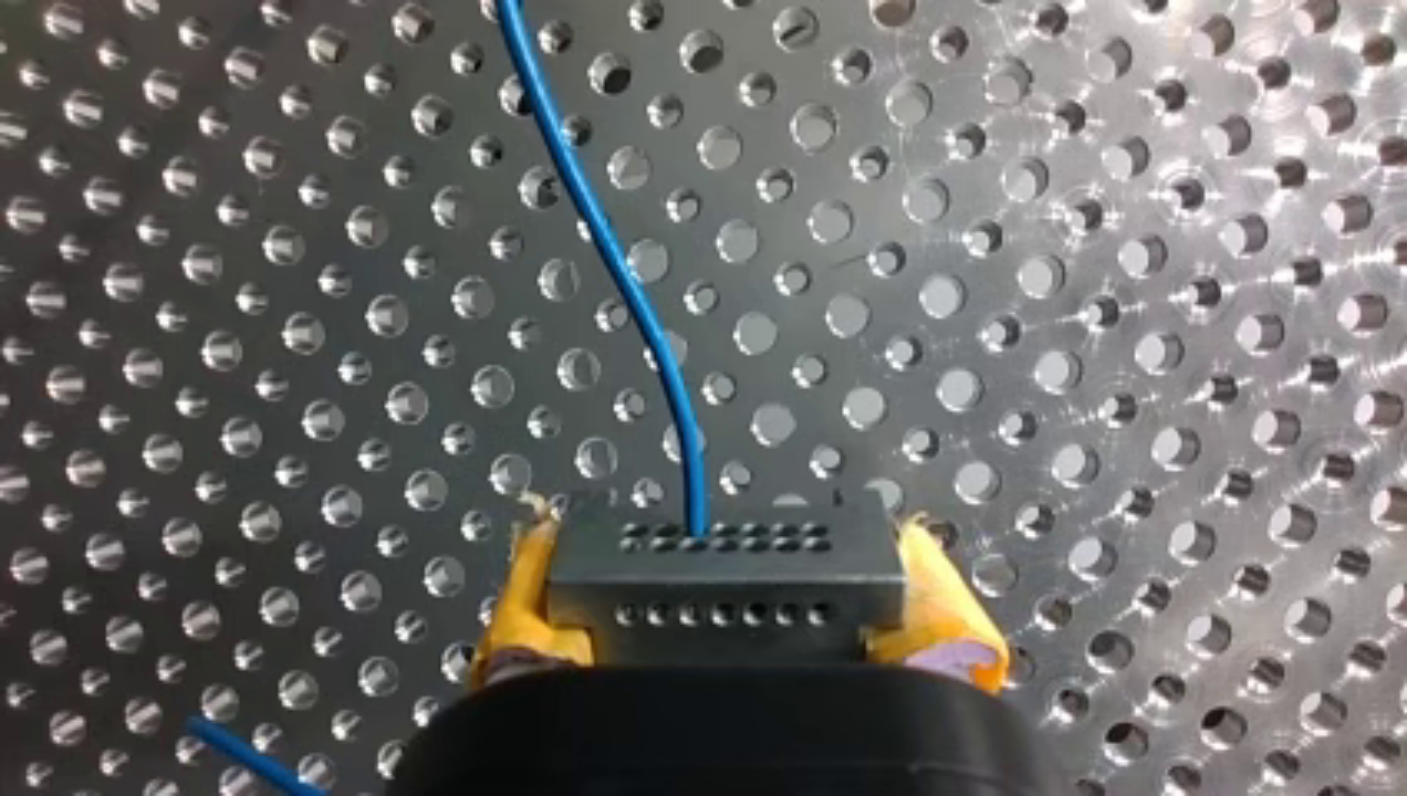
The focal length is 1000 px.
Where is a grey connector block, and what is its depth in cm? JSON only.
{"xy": [758, 595], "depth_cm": 11.1}
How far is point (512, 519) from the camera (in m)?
0.225
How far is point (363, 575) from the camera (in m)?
0.230
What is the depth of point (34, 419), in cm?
23.5
